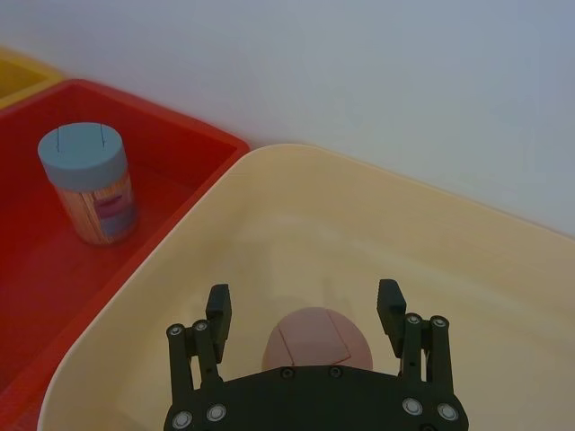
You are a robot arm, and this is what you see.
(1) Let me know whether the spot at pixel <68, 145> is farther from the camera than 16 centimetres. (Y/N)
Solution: Y
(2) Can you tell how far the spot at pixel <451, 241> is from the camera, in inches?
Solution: 10.5 inches
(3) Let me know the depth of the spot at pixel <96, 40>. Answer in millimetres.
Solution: 283 millimetres
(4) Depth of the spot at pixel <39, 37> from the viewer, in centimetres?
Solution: 30.2 centimetres
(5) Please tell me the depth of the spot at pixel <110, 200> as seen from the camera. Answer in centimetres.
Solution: 23.8 centimetres
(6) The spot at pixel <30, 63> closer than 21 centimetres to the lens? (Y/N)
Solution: N
